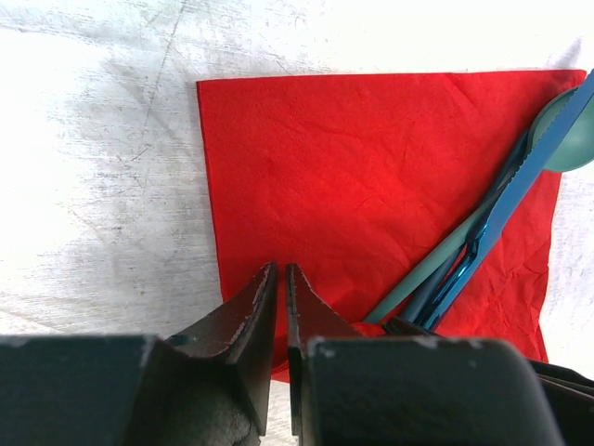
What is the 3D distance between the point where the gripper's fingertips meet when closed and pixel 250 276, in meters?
0.014

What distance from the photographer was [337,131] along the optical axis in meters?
0.144

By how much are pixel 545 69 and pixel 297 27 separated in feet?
0.442

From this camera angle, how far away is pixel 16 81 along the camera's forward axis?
0.100 metres

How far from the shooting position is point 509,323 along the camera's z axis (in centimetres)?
23.2

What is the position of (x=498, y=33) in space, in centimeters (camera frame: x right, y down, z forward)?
(9.1, -8.6, 16.1)

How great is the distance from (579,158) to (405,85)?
0.108 meters

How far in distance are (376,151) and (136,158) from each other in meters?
0.093

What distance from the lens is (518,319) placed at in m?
0.235

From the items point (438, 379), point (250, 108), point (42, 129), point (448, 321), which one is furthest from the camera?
point (448, 321)

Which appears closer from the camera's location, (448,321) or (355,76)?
(355,76)

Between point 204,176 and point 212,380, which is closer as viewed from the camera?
point 212,380

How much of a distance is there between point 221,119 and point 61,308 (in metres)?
0.085

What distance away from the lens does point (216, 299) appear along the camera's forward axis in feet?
0.487

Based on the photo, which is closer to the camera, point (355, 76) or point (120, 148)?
point (120, 148)

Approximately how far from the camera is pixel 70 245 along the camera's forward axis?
11.9cm

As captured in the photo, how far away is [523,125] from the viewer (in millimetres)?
181

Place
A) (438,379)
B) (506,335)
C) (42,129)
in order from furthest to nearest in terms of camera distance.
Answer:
(506,335) → (42,129) → (438,379)

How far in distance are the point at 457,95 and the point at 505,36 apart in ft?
0.117

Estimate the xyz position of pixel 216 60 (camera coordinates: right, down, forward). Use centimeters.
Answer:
(-2.6, -5.4, 11.9)

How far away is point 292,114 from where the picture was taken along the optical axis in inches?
5.29

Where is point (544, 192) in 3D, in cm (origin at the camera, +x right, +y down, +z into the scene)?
(14.3, -2.0, 20.7)

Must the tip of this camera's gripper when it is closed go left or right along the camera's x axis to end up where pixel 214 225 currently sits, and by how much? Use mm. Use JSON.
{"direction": "left", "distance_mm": 25}

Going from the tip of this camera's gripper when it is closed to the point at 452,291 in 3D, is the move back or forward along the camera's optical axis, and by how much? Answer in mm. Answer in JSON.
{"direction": "forward", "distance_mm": 39}

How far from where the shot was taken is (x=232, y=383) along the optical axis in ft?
0.155

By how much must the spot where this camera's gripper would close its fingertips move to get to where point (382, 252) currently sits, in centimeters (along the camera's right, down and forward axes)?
(4.6, -0.5, 2.3)

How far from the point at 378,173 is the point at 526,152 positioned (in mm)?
84
